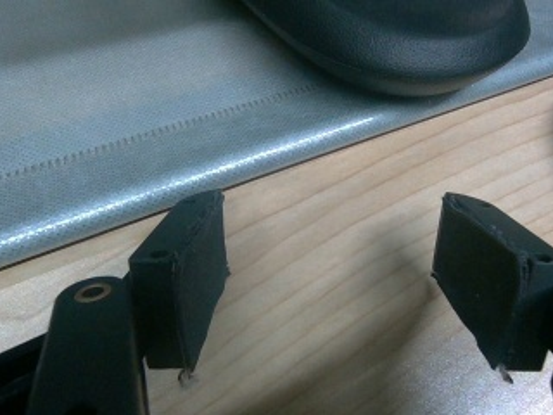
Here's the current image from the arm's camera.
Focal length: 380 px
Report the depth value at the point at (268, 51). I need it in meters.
0.146
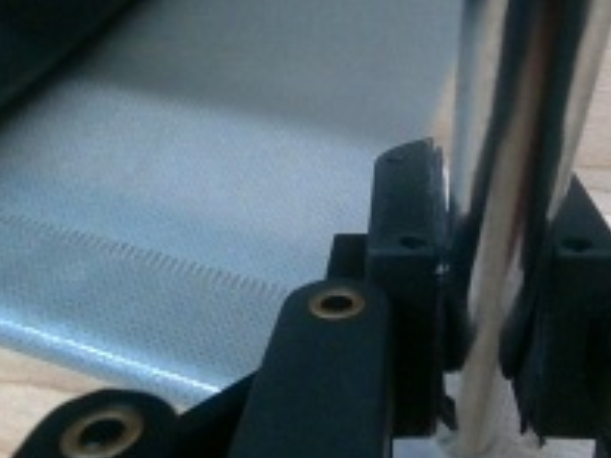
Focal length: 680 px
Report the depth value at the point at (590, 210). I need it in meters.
0.081
